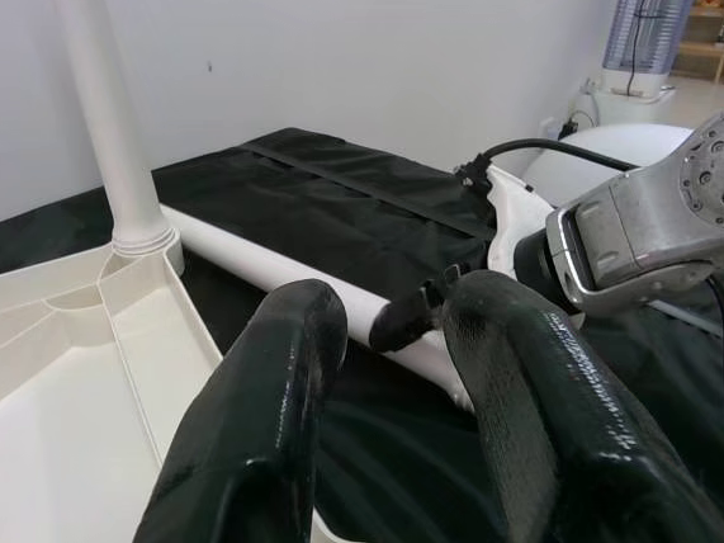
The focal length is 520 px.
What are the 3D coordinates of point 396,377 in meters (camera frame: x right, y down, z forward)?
(0.023, 0.072, 0.355)

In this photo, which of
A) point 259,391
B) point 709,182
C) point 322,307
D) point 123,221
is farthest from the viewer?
point 123,221

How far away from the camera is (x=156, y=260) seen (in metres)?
0.43

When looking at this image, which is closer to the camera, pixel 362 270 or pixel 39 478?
pixel 39 478

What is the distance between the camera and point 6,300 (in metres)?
0.41

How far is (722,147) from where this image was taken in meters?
0.22

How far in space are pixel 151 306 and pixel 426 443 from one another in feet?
0.81

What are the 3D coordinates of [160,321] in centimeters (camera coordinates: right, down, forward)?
(-15.7, 3.9, 39.7)

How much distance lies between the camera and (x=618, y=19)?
132.4 cm

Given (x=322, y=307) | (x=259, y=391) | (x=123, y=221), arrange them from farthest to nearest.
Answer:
1. (x=123, y=221)
2. (x=322, y=307)
3. (x=259, y=391)

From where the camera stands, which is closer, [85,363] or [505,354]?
[505,354]

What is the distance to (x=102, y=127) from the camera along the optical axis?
40.6 centimetres

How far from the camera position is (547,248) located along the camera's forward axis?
0.27 meters

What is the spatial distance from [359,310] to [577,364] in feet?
0.92

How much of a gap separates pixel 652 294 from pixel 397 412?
16.2 cm

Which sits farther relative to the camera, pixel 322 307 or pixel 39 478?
pixel 39 478

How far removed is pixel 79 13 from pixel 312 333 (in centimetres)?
39.3

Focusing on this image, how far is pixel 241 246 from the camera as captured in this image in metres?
0.44

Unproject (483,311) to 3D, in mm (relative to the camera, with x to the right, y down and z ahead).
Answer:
(19, 6, 82)

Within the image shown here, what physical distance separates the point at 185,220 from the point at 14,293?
0.15 metres

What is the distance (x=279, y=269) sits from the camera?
1.355ft

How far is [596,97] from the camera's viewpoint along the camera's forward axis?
139.3 cm

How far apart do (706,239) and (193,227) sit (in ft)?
1.29
